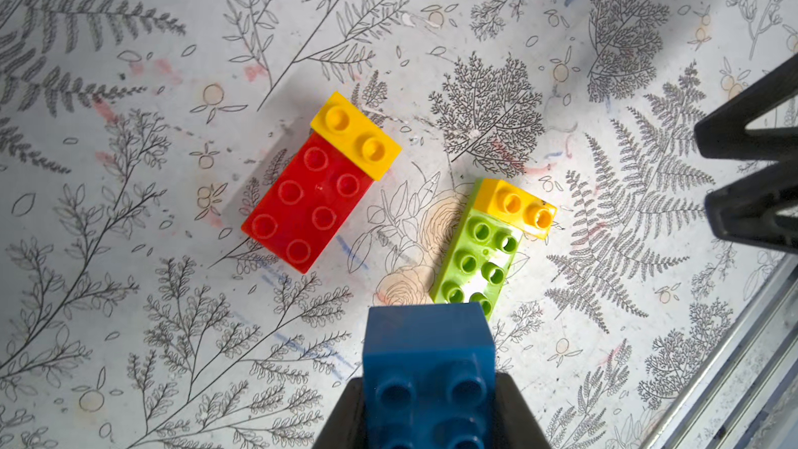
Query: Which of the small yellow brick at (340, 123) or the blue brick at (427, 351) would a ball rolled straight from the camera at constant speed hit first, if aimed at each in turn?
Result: the blue brick
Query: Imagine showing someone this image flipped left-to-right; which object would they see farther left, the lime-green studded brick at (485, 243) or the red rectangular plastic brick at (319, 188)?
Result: the lime-green studded brick
